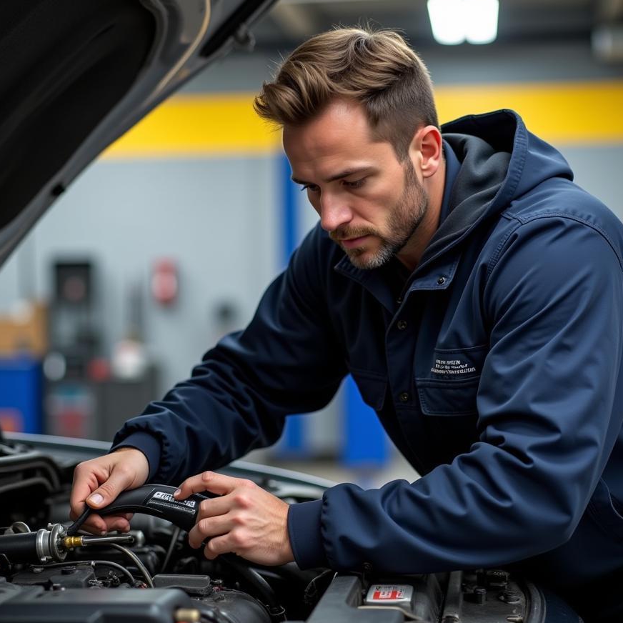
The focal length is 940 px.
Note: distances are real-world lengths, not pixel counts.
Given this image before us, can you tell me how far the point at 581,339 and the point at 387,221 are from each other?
426mm

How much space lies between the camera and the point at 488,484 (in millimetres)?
1360

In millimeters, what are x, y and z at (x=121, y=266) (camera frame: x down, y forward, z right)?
(-409, 8464, -1717)

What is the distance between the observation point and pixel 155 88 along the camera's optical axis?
6.94 ft

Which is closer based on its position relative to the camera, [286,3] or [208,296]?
[286,3]

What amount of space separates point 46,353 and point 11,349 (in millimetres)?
336

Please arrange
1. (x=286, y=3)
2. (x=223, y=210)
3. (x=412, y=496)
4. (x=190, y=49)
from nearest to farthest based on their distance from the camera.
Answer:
(x=412, y=496)
(x=190, y=49)
(x=286, y=3)
(x=223, y=210)

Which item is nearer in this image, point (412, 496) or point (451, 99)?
point (412, 496)

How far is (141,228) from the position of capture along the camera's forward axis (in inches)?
332

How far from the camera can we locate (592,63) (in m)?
8.00

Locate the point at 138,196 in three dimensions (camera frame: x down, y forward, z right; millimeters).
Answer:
(-1036, 8445, -1550)

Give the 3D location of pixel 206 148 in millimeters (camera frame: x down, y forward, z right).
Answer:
(-1449, 8350, -936)

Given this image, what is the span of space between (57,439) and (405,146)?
1.37 m

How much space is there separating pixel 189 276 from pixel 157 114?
1485 mm

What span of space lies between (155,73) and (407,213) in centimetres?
71

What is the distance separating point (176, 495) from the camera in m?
1.57

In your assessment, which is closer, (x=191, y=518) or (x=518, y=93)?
(x=191, y=518)

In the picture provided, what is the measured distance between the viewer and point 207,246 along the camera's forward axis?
8362mm

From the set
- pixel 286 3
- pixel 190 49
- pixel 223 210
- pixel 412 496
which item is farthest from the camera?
pixel 223 210

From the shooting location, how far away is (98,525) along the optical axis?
1672 millimetres

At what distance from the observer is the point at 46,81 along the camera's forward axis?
5.99 ft

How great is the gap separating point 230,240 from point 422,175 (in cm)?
668

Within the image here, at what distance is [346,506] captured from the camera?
140 cm
